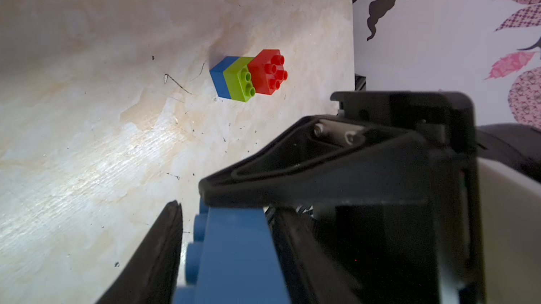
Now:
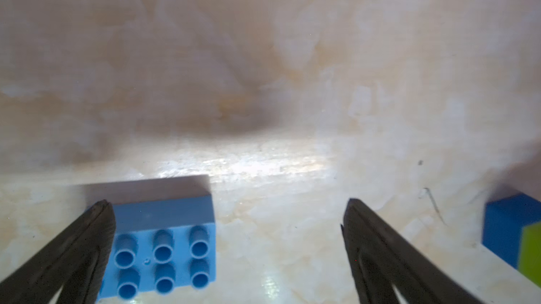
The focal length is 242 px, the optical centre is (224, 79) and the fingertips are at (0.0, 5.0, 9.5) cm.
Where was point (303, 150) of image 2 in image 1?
[39, 80]
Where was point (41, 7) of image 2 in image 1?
out of view
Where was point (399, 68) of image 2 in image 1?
out of view
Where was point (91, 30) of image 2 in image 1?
out of view
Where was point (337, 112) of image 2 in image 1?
[58, 37]
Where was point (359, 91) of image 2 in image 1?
[71, 14]
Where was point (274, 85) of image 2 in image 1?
out of view
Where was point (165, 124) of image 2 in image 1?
out of view
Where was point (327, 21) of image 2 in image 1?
out of view
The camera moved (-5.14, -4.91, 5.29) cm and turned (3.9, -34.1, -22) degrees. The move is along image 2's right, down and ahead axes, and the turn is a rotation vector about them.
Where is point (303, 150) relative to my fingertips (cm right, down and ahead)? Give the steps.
Same point in image 1: (39, 80)
Lens distortion: small
Corrected for the turn = (39, 80) rotated by (-3.9, 34.1, 22) degrees = (215, 64)
Disparity in x = 215 − 303 = -88 px
Pixels from centre = 215 − 224 = -9 px
Depth = (focal length × move right − pixels from centre × move ahead) / disparity = (242 × (-5.14) − (-9) × 5.29) / (-88) = (-1243.88 − (-47.61)) / (-88) = -1196.27 / (-88) = 13.6 cm
Right of the camera ≈ 4.4 cm
Down from the camera ≈ 3.7 cm
Offset = (right, down, depth) − fingertips = (4.4, 3.7, 13.6) − (0.0, 5.0, 9.5) = (4.4, -1.3, 4.1) cm
Between the fingers? no
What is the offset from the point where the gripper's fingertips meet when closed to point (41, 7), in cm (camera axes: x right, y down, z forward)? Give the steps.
Same point in image 1: out of view, so can't triangulate
Depth by eye ≈ 10.2 cm
Right of the camera ≈ -7.7 cm
Down from the camera ≈ -2.8 cm
Offset = (right, down, depth) − fingertips = (-7.7, -2.8, 10.2) − (0.0, 5.0, 9.5) = (-7.7, -7.8, 0.7) cm
Between the fingers? no
